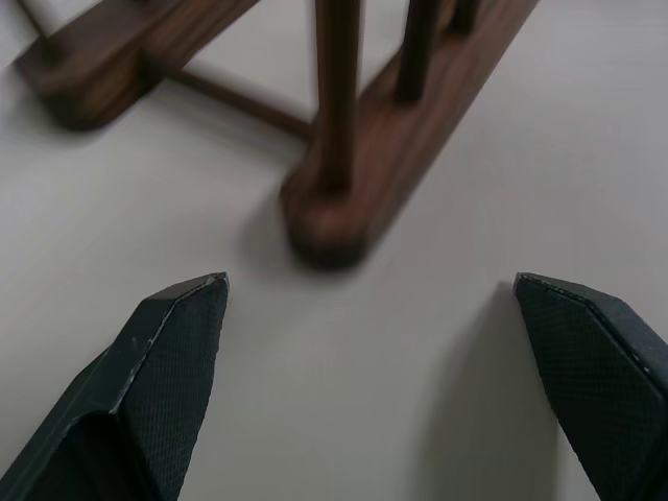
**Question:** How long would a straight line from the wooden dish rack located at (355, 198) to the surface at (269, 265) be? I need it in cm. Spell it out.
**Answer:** three centimetres

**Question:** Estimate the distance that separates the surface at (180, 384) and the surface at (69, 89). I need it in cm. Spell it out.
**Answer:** eleven centimetres

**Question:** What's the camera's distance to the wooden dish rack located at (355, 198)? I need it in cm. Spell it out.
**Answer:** ten centimetres

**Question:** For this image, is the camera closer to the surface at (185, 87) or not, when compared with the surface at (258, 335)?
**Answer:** no

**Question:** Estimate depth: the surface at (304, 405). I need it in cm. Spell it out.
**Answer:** nine centimetres

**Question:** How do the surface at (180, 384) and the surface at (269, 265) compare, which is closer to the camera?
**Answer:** the surface at (180, 384)

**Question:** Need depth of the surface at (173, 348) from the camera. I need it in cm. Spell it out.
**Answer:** seven centimetres

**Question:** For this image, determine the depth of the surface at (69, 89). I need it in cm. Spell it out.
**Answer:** thirteen centimetres

